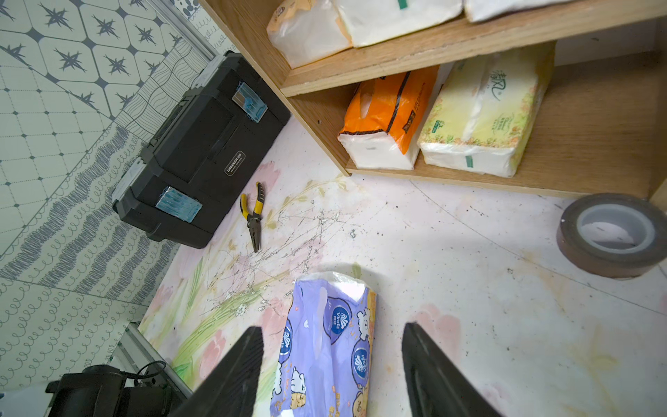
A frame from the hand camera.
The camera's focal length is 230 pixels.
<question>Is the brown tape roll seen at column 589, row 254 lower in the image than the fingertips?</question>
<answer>nope</answer>
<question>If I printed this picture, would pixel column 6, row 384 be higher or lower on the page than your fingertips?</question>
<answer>lower</answer>
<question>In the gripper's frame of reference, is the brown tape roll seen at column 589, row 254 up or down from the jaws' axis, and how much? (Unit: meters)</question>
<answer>0.022 m down</answer>
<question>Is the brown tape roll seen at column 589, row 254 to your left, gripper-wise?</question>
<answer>nope</answer>
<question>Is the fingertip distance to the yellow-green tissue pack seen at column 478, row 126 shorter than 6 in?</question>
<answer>nope</answer>
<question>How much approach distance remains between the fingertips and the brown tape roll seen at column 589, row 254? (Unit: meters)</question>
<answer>0.080 m</answer>
